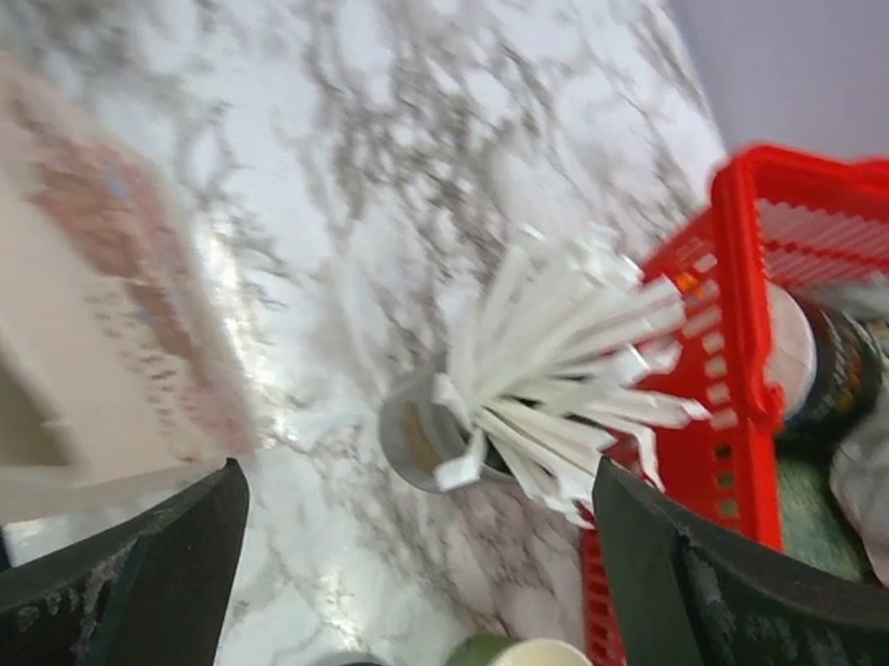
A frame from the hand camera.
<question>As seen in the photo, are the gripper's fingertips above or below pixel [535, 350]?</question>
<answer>In the photo, the gripper's fingertips are below pixel [535, 350].</answer>
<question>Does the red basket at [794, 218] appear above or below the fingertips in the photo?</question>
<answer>The red basket at [794, 218] appears above the fingertips in the photo.</answer>
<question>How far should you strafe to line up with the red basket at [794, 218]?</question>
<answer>It's 227 mm to the right.</answer>
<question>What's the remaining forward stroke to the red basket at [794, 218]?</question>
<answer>Estimated 263 mm.</answer>
